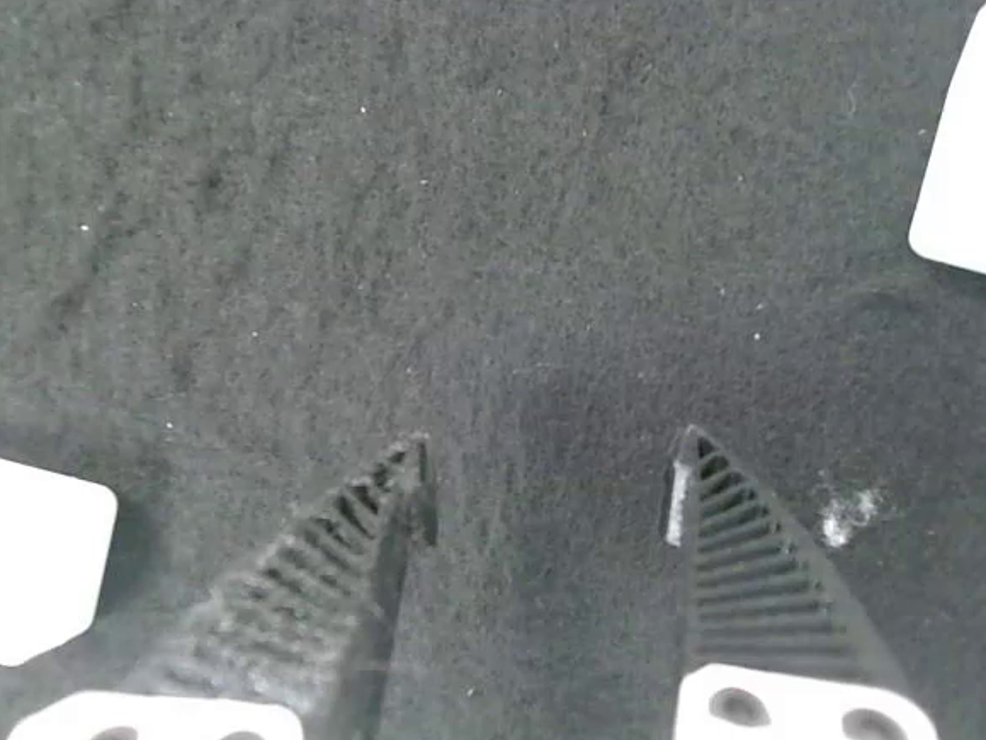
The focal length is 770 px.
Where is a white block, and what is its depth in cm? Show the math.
Pixel: (29, 558)
Edge pixels: (44, 470), (44, 652)
Span in pixels = 652 - 470 = 182 px
Actual span ~ 3.5 cm
Depth = focal length * actual span / span in pixels = 770 * 3.5 / 182 = 14.8 cm
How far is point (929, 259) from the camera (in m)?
0.142
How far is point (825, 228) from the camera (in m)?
0.143
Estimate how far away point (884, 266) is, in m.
0.142
